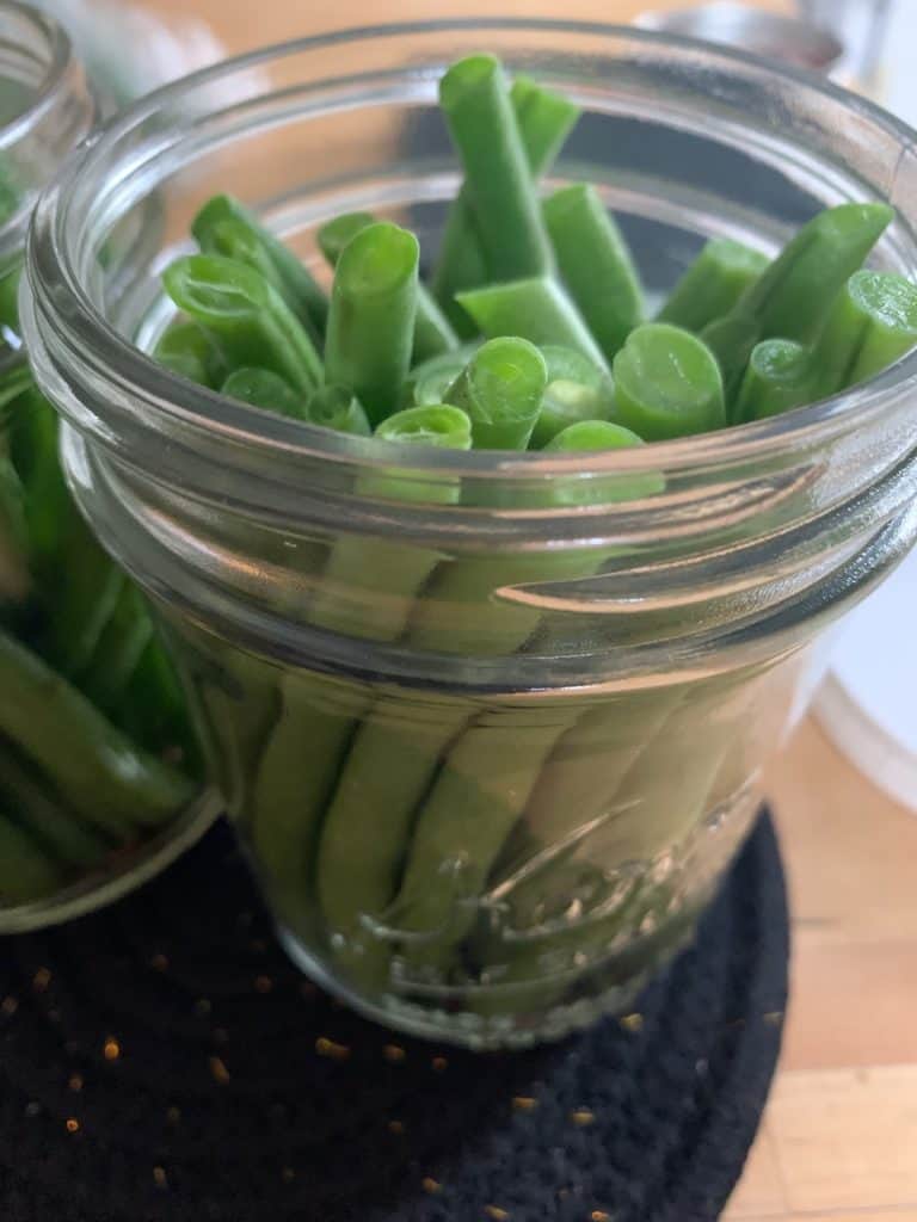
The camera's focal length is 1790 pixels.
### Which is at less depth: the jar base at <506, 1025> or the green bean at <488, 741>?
The green bean

